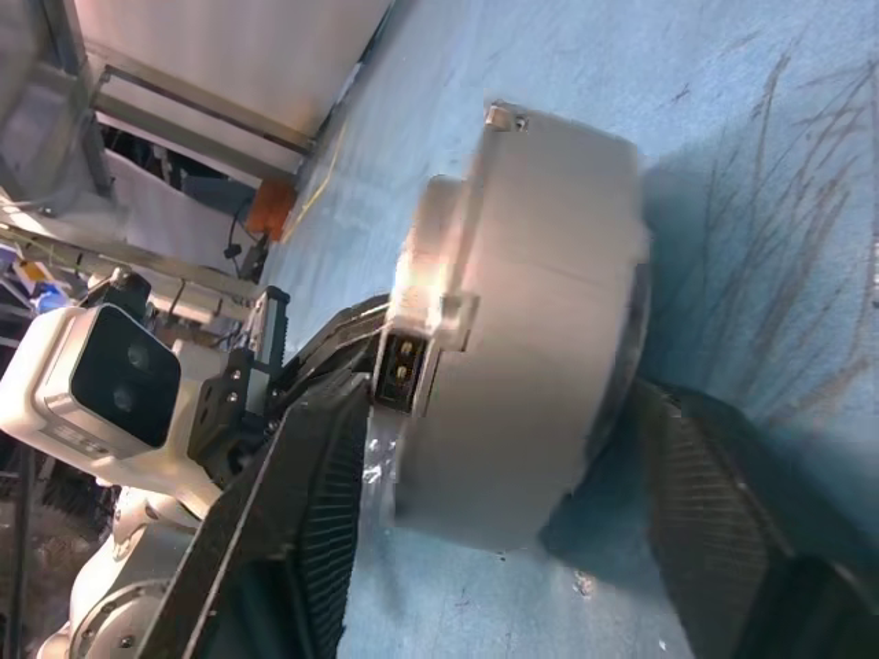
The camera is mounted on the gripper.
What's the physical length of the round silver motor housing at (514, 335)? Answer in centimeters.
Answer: 9cm
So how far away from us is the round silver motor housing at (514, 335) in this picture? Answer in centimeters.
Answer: 9cm
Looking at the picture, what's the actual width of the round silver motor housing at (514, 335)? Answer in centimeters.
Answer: 4cm
